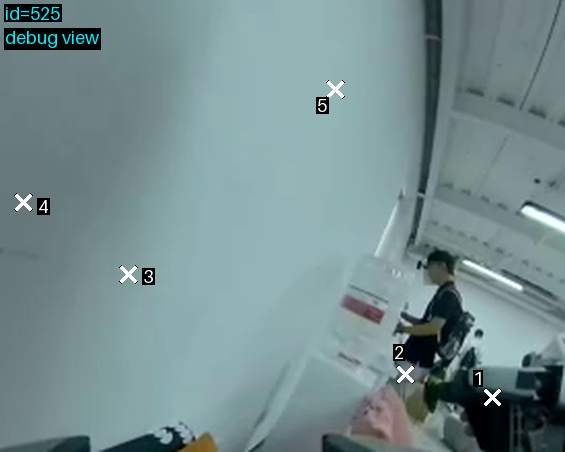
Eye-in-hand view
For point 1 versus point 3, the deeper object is point 3.
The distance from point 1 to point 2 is 211.1cm.
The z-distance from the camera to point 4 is 24.5cm.
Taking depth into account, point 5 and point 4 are 78.9cm apart.
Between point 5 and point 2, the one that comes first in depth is point 5.
